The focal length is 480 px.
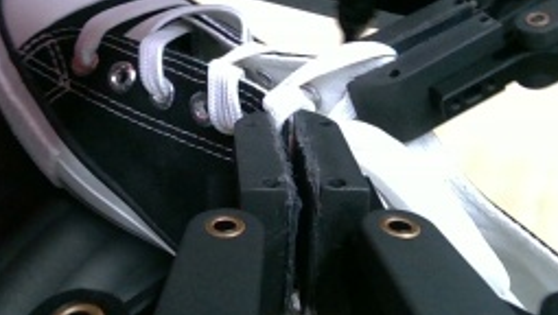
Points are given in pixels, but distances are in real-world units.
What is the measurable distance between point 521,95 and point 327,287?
407 millimetres

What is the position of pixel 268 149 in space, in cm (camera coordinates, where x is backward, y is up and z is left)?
(-8.9, 0.2, 0.2)

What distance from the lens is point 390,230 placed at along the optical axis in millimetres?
71

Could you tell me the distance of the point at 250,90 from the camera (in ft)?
0.39

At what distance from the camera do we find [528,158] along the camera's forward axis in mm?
376

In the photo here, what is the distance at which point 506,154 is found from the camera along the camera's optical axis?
379mm

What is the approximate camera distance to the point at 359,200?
7.8 centimetres

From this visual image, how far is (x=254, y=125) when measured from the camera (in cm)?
9.8

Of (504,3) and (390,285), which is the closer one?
(390,285)

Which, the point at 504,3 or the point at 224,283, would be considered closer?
the point at 224,283

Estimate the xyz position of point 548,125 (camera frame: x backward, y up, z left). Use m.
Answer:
(-0.400, 0.027, -0.217)

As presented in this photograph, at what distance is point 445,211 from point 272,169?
0.05 meters

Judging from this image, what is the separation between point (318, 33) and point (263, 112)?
1.331 feet

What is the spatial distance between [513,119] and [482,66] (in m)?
0.32

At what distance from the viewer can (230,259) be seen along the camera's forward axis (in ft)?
0.21

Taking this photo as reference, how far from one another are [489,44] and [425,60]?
2.3cm

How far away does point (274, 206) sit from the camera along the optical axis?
0.08 metres

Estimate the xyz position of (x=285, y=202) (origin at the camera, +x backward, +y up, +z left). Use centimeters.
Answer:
(-7.8, -0.7, -0.1)

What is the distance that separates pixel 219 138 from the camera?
0.398 ft
